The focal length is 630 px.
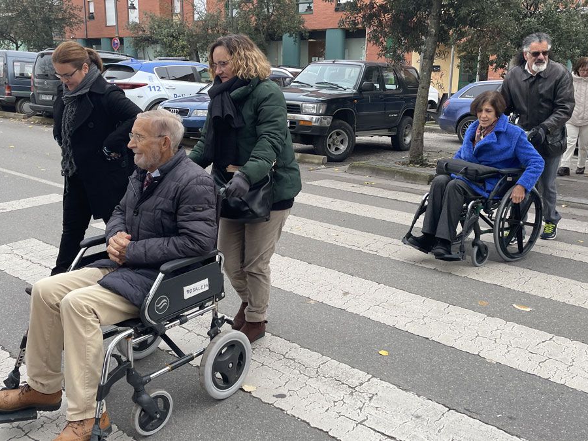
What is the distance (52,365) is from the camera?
2.95 metres

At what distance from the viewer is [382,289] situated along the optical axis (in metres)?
4.99

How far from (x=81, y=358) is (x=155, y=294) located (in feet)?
1.35

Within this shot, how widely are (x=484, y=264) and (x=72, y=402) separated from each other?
13.0ft

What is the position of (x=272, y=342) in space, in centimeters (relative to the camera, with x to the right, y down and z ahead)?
(-14, 78, 403)

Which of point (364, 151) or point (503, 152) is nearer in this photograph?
point (503, 152)

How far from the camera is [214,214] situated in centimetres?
316

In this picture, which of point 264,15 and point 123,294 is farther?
point 264,15

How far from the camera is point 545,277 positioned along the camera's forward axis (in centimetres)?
535

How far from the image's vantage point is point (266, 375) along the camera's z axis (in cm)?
359

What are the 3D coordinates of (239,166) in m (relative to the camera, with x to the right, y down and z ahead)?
(-0.32, -0.32, 3.68)

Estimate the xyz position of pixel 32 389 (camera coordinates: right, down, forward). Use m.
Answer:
(-1.22, 0.79, 2.98)

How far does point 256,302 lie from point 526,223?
3.15 metres

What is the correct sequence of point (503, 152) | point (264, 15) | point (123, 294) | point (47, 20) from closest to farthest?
point (123, 294), point (503, 152), point (264, 15), point (47, 20)

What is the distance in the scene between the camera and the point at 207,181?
3148 mm

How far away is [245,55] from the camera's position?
11.5 ft

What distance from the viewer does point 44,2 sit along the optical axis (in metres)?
39.0

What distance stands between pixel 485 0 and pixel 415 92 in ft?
10.8

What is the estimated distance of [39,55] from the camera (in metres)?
16.0

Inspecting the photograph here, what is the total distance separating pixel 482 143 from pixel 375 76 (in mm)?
7388

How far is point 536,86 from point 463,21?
4.93m

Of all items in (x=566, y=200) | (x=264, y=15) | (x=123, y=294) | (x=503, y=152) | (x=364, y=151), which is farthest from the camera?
(x=264, y=15)

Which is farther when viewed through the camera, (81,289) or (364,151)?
(364,151)
